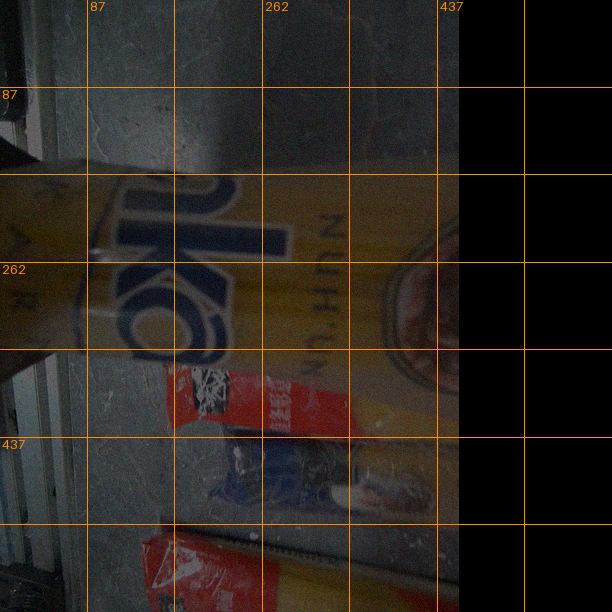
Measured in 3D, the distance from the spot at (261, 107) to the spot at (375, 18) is 2.7 inches.
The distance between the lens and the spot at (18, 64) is 6.7 inches.
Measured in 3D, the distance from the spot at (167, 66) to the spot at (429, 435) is 9.8 inches.
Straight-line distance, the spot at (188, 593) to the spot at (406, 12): 15.7 inches.
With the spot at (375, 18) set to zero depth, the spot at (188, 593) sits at 5.3 inches.
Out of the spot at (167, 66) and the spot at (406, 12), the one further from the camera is the spot at (167, 66).
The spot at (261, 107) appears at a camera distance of 5.9 inches.
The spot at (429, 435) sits 6.6 inches from the camera.
